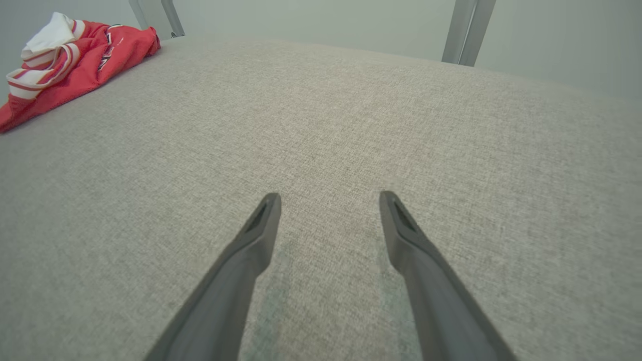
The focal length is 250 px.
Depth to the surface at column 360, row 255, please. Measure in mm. 117 millimeters
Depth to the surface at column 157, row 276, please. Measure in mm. 122 millimeters
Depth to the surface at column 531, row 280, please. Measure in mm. 102 millimeters
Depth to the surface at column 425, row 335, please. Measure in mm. 64 millimeters
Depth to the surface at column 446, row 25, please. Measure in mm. 517 millimeters
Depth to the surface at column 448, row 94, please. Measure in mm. 217 millimeters
